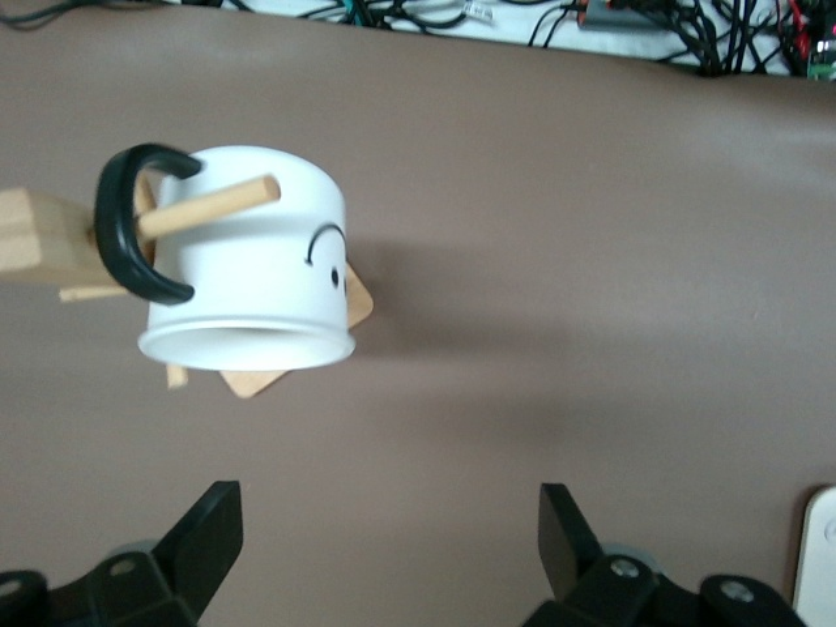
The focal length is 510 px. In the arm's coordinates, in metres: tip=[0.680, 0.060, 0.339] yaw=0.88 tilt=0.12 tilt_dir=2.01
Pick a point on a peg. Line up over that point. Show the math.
Peg: at (216, 204)
Spot straight below the gripper: (395, 388)
Offset right in the image: about -0.058 m
Offset up in the image: about 0.103 m
Image right, in the arm's axes = (cos(yaw), sin(yaw)) = (cos(0.88), sin(0.88)) = (0.637, 0.771)
Image up, in the arm's axes = (-sin(yaw), cos(yaw)) = (-0.771, 0.637)
Move = offset right * image right + offset up * image up = -0.058 * (0.637, 0.771) + 0.103 * (-0.771, 0.637) = (-0.116, 0.021) m
Goal = tip + move = (0.680, 0.060) + (-0.116, 0.021) = (0.564, 0.081) m
Distance to move = sqrt((-0.116)^2 + 0.021^2) = 0.118 m
Lined up before moving (within 0.02 m)? 0.118 >= 0.02, so no
